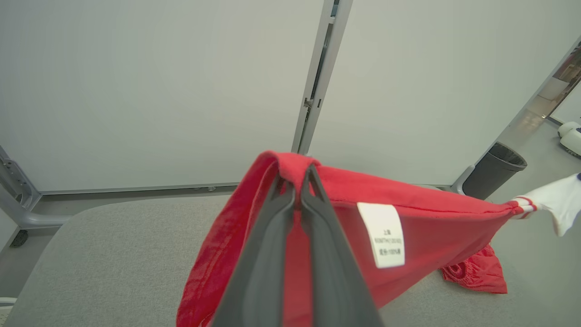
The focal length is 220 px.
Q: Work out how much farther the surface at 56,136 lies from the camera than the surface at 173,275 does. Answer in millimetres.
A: 275 mm farther.
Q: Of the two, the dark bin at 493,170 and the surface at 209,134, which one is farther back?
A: The dark bin at 493,170 is deeper.
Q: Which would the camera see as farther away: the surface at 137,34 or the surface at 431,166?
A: Looks like the surface at 431,166.
